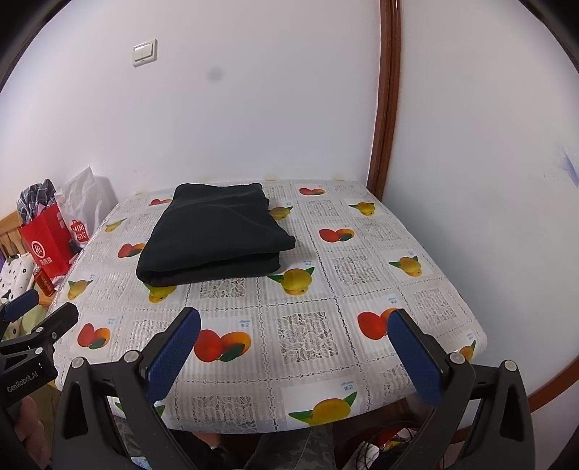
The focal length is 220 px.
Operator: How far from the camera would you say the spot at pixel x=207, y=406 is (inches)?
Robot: About 8.0 in
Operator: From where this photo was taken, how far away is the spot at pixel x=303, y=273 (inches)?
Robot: About 15.6 in
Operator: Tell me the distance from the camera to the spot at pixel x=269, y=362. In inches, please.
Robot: About 10.3 in
